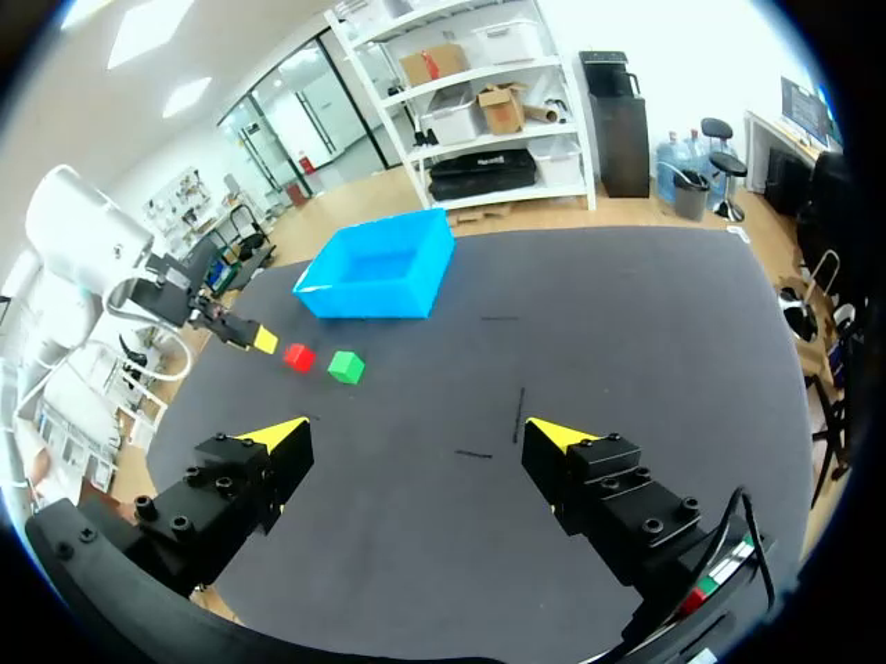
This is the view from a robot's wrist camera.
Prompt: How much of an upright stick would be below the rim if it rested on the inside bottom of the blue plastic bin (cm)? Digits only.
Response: 7.1

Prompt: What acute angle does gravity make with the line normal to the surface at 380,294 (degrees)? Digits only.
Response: 89

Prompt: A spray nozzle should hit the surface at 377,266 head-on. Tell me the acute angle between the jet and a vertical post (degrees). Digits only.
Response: 4

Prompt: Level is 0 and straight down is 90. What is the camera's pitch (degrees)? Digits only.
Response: 47

